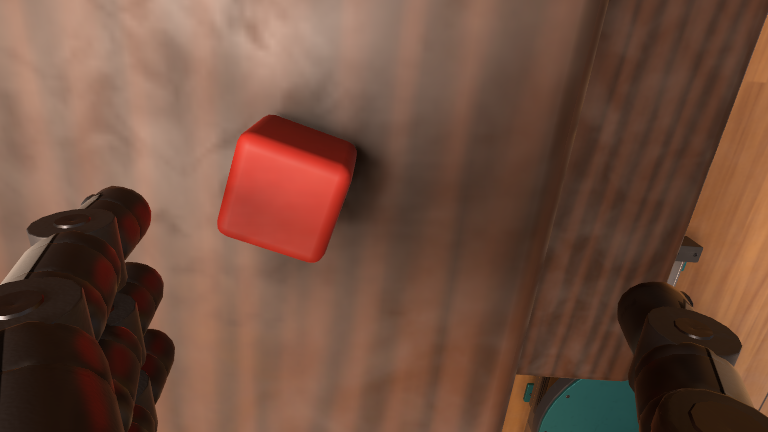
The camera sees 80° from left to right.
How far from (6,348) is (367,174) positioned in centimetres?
14.4

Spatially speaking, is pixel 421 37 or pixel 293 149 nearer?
pixel 293 149

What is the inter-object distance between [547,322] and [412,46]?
48.5cm

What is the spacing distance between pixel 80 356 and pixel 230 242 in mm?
146

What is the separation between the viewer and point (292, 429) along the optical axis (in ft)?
0.815

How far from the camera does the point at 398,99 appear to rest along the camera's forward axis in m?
0.180

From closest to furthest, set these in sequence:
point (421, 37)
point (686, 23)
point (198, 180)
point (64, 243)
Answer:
point (64, 243)
point (421, 37)
point (198, 180)
point (686, 23)

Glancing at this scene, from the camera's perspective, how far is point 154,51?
0.173 meters

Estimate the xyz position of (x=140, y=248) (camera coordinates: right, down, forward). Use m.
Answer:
(-0.110, 0.015, 0.206)

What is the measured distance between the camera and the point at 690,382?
91 millimetres

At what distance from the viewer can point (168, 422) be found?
24.6cm

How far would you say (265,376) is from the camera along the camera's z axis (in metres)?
0.234

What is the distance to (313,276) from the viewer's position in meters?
0.211

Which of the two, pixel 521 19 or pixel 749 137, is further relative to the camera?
pixel 749 137

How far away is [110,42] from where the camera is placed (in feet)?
0.564

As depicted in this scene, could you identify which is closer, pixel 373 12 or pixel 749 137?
pixel 373 12

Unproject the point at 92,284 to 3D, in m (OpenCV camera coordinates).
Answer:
(-0.053, 0.012, 0.082)

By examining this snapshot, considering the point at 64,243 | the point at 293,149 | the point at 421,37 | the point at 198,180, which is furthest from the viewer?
the point at 198,180

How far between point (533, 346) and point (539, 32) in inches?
19.51

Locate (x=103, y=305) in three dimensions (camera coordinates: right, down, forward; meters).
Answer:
(-0.051, 0.016, 0.082)

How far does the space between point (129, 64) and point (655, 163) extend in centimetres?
50.2

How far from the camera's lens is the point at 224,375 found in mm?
234

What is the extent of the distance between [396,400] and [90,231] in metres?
0.187
